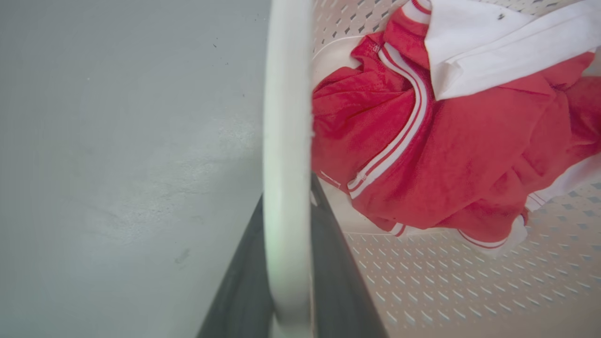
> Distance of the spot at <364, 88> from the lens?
0.203 m
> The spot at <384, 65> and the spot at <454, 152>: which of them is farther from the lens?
the spot at <384, 65>
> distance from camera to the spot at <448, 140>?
0.173 m
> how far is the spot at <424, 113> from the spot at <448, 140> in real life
0.028 m
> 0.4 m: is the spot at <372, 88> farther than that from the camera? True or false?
false
